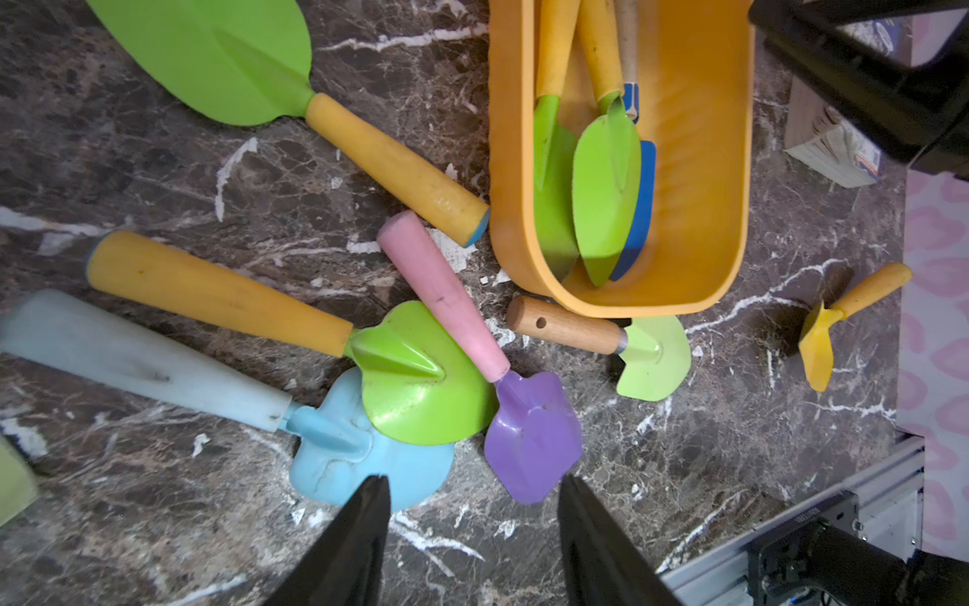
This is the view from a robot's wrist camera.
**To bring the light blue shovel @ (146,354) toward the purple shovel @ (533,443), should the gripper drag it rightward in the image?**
yes

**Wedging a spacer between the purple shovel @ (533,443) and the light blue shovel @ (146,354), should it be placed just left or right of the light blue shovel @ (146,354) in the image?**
right

